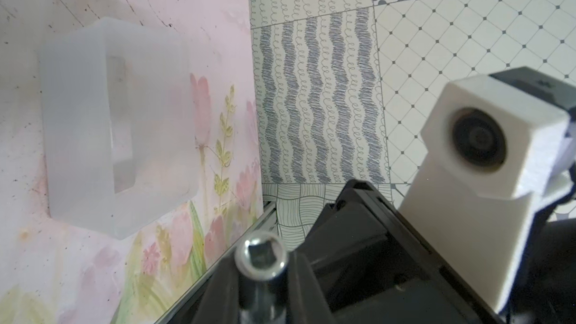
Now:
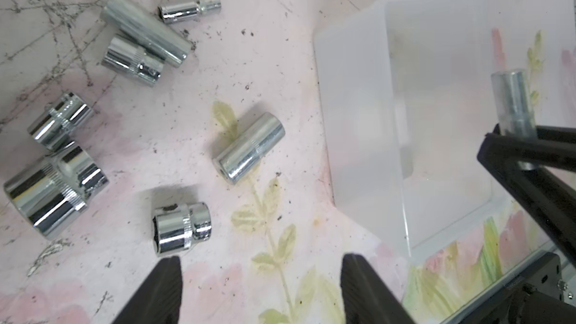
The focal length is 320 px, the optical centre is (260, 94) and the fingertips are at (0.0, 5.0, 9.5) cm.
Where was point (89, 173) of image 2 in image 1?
out of view
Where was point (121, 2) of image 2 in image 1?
out of view
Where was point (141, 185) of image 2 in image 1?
out of view
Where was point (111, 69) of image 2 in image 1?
out of view
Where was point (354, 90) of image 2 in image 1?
[77, 101]
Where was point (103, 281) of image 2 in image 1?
out of view
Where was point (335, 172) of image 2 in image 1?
[52, 181]
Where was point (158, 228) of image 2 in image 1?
out of view
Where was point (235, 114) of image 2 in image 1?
out of view
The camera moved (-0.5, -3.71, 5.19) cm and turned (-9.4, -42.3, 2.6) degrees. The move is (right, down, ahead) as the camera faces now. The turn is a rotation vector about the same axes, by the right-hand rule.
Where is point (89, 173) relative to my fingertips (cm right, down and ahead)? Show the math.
In image 1: out of view, so can't triangulate
Depth ≈ 14.7 cm
Right of the camera ≈ -7.9 cm
Down from the camera ≈ 3.4 cm
Offset = (right, down, depth) − fingertips = (-7.9, 3.4, 14.7) − (0.0, 5.0, 9.5) = (-7.9, -1.6, 5.2) cm
Would the fingertips close on that exact spot? no
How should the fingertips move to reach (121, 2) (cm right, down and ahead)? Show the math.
In image 1: out of view, so can't triangulate
Depth ≈ 16.6 cm
Right of the camera ≈ -7.2 cm
Down from the camera ≈ -4.5 cm
Offset = (right, down, depth) − fingertips = (-7.2, -4.5, 16.6) − (0.0, 5.0, 9.5) = (-7.2, -9.5, 7.1) cm
Would the fingertips close on that exact spot? no
